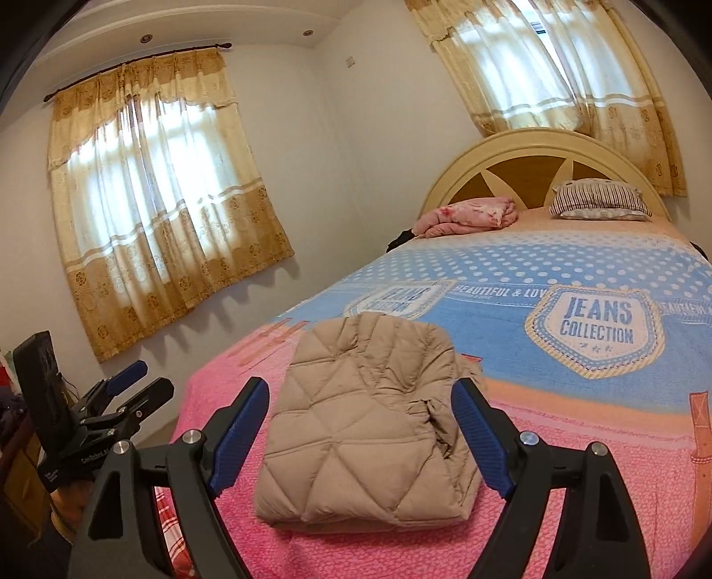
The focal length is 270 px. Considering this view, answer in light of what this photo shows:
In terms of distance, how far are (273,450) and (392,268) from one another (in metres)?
1.00

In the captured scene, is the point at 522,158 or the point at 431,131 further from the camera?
the point at 431,131

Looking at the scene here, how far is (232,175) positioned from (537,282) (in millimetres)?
1817

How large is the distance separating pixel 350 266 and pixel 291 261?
1.942 ft

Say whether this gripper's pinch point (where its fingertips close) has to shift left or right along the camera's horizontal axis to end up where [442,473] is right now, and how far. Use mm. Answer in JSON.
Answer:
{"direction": "right", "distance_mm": 72}

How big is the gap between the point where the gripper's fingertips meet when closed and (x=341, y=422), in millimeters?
176

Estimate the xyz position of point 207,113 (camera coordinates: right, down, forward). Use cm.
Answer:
(-106.2, -133.7, 132.4)

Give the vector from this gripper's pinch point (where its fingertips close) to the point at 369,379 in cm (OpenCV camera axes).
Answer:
(1.0, 5.6, 20.5)

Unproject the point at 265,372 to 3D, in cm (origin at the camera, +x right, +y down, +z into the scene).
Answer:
(-24.8, 17.3, 67.2)

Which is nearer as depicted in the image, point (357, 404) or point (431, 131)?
point (357, 404)

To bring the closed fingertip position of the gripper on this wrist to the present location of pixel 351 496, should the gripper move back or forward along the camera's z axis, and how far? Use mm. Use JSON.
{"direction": "forward", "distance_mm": 73}

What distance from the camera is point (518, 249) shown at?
0.93 meters

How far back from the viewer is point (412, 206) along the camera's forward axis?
2.19 m

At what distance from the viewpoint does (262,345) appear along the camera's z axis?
82.9 centimetres

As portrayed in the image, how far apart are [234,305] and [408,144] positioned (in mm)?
1799

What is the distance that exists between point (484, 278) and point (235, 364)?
81.9cm

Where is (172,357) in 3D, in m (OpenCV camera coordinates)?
(-1.177, 0.325, 1.399)

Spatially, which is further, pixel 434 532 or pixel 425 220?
pixel 425 220

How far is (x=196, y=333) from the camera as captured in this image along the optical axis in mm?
1516

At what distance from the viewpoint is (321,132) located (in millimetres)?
2056

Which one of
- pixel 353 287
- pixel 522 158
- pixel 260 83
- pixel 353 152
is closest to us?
pixel 353 287

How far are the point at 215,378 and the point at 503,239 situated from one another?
1254 mm

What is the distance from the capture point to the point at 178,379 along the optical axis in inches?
56.16

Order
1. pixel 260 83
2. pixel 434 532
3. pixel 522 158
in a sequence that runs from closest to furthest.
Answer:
pixel 434 532 < pixel 522 158 < pixel 260 83

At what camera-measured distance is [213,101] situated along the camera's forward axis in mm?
1317

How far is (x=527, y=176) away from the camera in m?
1.38

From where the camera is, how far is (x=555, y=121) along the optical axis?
1083mm
